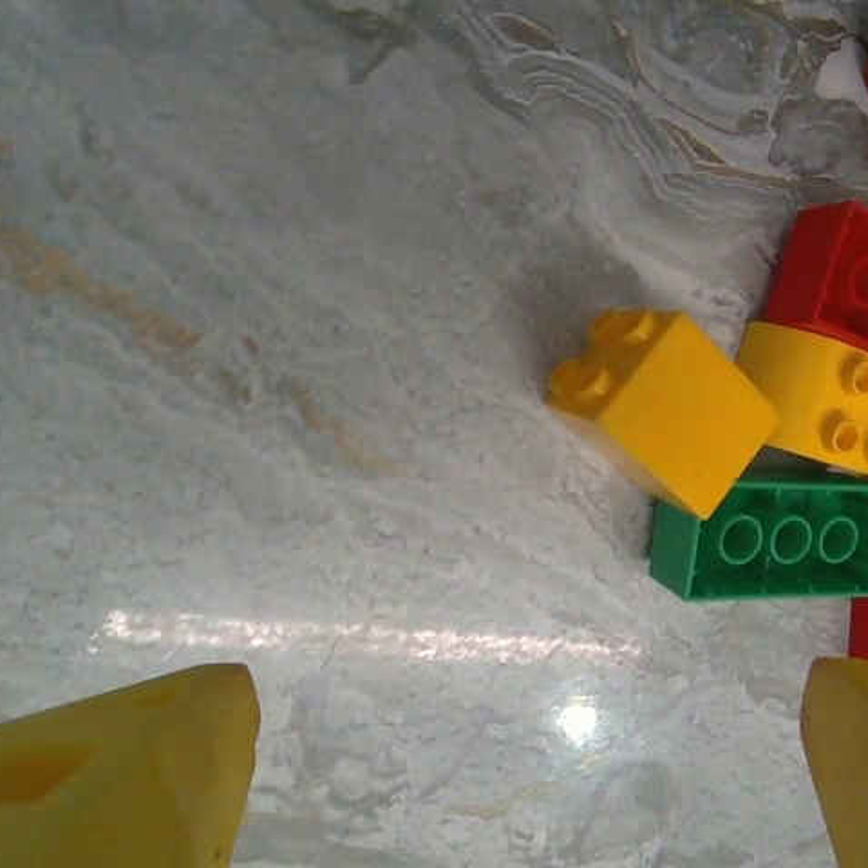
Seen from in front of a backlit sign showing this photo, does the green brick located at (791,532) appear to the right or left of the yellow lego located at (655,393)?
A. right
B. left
A
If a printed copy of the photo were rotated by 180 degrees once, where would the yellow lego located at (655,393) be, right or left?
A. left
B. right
A
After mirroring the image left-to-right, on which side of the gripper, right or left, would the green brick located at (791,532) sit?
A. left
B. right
A
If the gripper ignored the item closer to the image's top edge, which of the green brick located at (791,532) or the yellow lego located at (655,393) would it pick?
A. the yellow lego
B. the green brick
B
